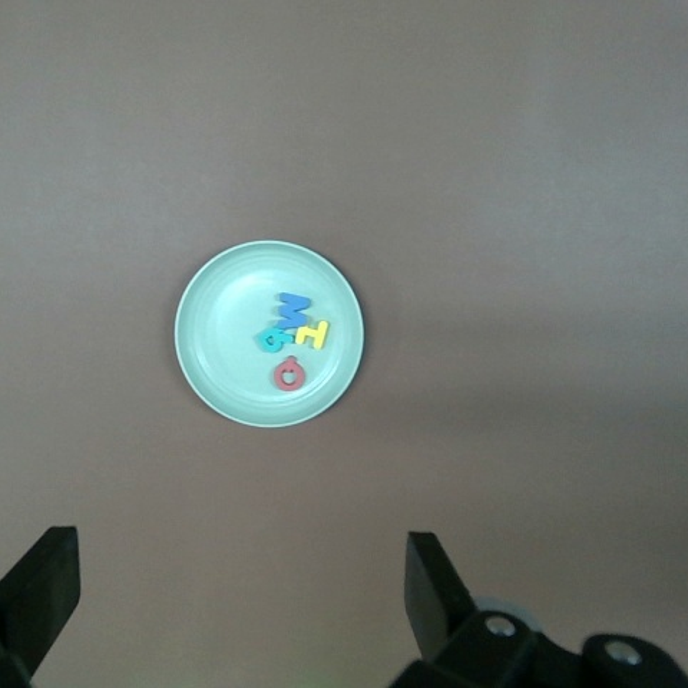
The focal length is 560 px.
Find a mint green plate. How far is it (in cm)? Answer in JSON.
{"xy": [231, 301], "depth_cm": 60.4}
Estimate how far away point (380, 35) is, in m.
0.56
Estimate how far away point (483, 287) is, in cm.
59.9
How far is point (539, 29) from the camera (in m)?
0.56
